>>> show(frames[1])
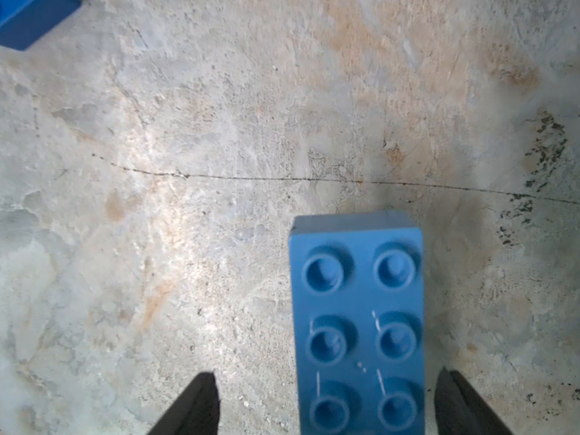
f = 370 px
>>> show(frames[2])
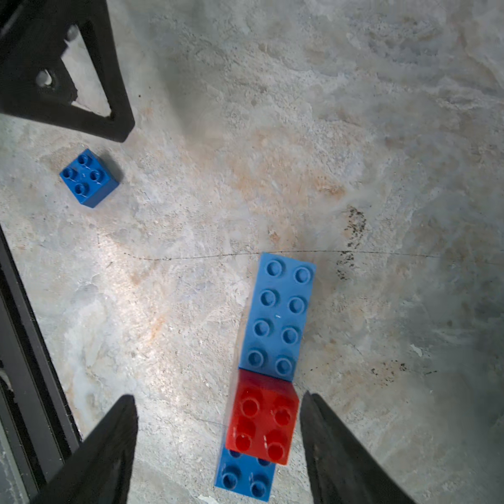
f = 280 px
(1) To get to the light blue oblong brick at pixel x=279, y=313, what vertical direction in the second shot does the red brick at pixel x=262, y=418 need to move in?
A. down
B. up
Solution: B.
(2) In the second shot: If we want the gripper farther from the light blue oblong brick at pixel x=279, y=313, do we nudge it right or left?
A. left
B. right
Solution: A.
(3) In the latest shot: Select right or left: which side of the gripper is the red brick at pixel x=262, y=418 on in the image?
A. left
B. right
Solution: B.
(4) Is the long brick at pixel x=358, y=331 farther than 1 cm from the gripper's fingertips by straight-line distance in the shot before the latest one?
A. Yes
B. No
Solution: A.
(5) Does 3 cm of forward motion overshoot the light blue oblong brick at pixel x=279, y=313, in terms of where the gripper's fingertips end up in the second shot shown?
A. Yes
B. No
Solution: B.
